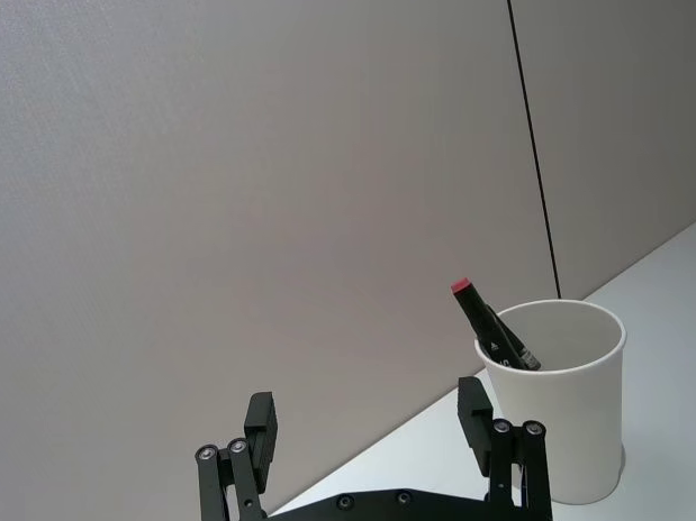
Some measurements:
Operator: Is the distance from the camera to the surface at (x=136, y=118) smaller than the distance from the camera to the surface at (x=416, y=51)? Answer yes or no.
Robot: Yes.
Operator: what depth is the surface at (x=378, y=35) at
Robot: ~35.1 cm.
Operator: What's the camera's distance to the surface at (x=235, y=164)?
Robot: ~31.0 cm.
